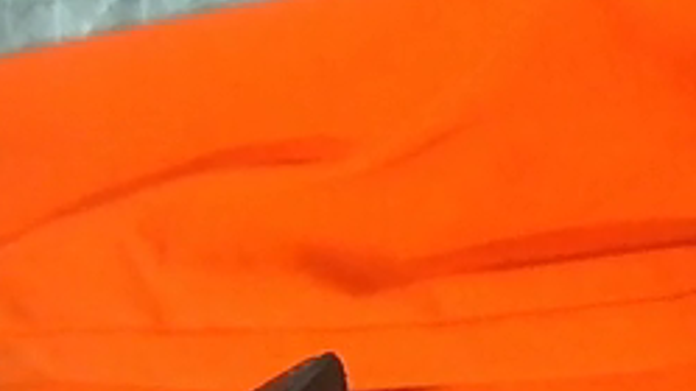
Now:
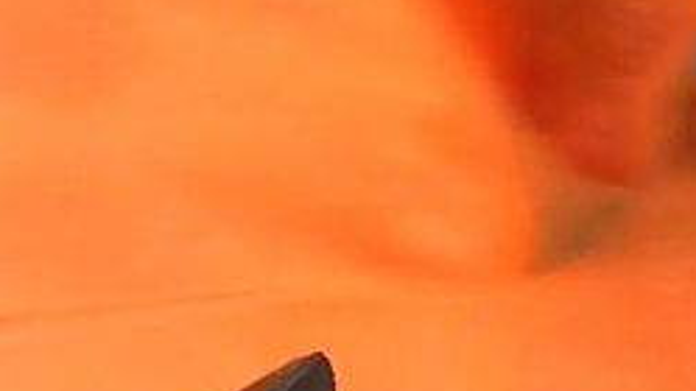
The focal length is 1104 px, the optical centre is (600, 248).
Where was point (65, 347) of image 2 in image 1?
out of view
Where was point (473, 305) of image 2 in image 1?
out of view
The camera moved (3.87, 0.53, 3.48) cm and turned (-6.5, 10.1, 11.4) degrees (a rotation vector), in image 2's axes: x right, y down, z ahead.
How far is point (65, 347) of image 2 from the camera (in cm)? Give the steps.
In image 1: out of view, so can't triangulate
Estimated depth ~ 22.5 cm
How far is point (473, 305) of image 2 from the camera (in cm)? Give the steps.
In image 1: out of view, so can't triangulate
Estimated depth ~ 21.2 cm
